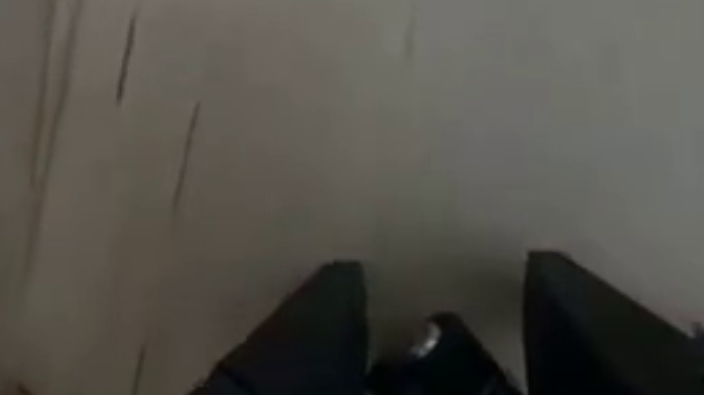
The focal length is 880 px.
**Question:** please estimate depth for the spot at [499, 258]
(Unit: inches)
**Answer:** 4.4 in

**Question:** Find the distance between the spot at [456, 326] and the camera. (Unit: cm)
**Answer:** 10.8 cm

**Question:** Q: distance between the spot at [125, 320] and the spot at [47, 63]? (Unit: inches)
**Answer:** 1.2 in

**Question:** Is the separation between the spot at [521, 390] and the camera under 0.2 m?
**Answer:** yes

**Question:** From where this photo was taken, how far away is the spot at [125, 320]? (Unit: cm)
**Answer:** 10.5 cm

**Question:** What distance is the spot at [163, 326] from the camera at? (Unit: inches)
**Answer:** 4.2 in

